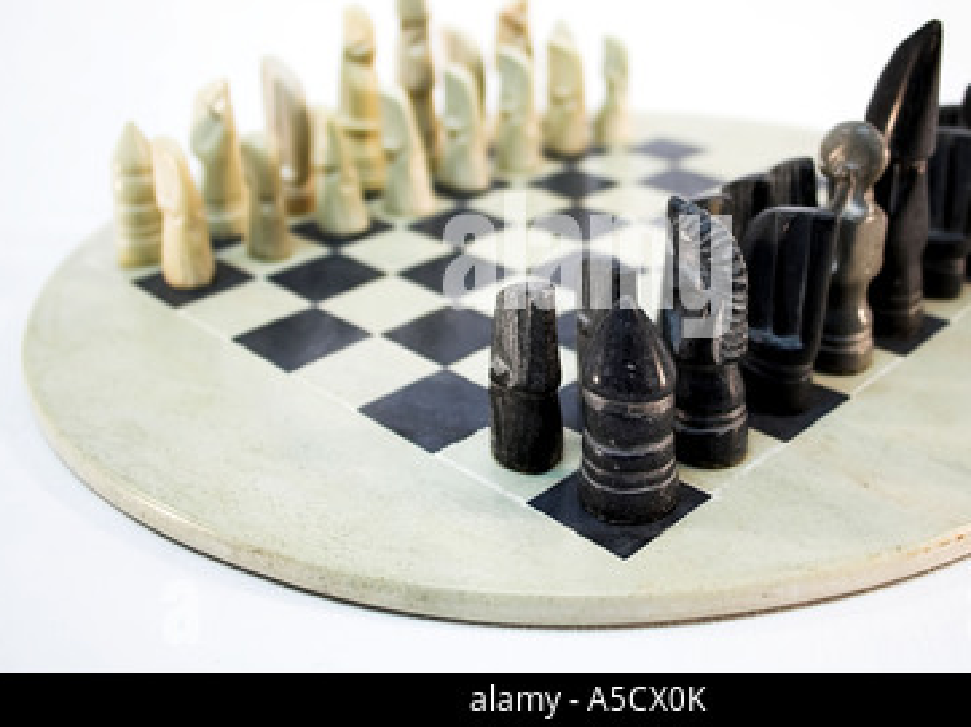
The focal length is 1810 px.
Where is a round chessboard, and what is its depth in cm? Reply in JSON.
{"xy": [403, 414], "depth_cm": 47.1}
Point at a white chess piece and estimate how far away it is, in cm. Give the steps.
Position in the image: (360, 100)
Edge pixels: (352, 6), (368, 191)
Apparent size = sqrt((368 - 352)**2 + (191 - 6)**2) = 186 px
True size ~ 6.1 cm
Depth = focal length * true size / apparent size = 1810 * 6.1 / 186 = 59.4 cm
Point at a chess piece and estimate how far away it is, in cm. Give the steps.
Position in the image: (905, 175)
Edge pixels: (894, 336), (916, 30)
Apparent size = sqrt((916 - 894)**2 + (336 - 30)**2) = 307 px
True size ~ 8.3 cm
Depth = focal length * true size / apparent size = 1810 * 8.3 / 307 = 48.9 cm
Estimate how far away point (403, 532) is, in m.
0.427
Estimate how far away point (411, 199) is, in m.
0.586
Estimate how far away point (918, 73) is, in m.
0.478
